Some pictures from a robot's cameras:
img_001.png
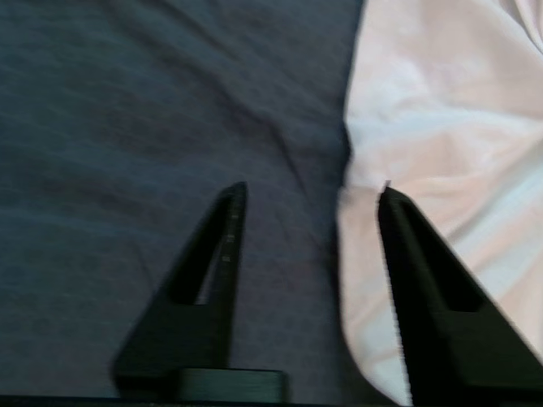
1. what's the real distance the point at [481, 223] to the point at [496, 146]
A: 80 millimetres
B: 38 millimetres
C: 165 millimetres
B
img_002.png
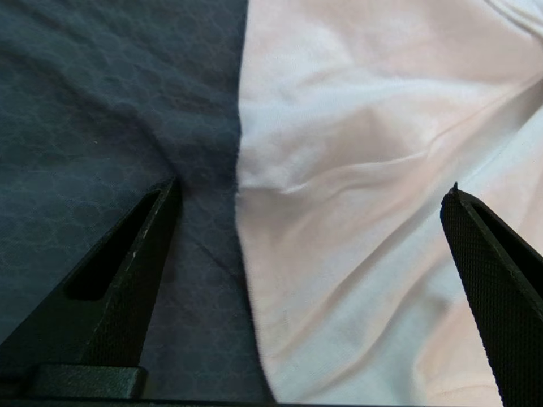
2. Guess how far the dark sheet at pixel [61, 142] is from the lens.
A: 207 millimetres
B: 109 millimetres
B
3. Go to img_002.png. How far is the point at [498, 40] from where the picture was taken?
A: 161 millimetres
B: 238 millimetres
A
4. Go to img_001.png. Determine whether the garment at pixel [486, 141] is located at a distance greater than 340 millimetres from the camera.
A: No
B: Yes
A
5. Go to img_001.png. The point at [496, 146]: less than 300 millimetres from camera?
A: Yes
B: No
A
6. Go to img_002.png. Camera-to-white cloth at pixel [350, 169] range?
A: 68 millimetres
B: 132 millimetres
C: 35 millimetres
B
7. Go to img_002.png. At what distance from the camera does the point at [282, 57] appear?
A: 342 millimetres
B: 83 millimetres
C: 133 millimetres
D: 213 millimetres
C
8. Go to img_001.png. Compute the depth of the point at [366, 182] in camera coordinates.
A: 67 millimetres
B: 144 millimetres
B
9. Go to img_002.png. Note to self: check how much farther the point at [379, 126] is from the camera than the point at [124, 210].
21 millimetres
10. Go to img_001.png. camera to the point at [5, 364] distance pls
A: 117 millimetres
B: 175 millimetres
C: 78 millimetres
A
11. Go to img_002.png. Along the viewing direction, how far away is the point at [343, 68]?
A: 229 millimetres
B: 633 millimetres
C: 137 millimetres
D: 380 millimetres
C
